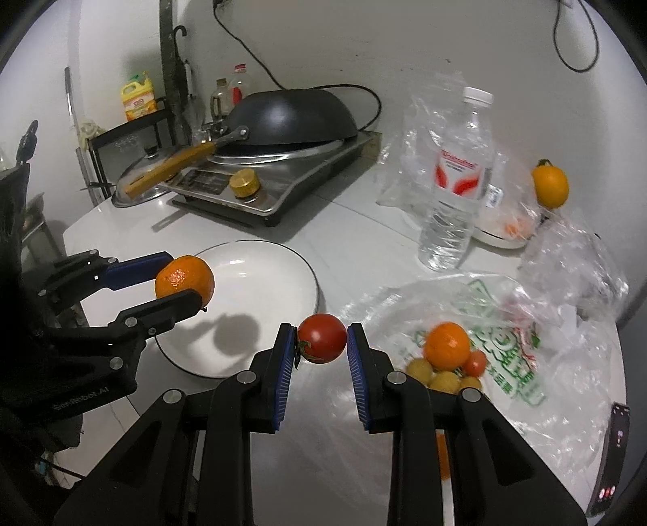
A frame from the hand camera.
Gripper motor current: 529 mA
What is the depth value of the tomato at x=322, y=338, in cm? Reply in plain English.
Maybe 11.4 centimetres.

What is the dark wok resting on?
The cooker

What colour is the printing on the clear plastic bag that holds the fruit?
Green

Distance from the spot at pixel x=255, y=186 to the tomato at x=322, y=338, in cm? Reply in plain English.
It comes to 24.7 centimetres.

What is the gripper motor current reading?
529 mA

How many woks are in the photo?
One

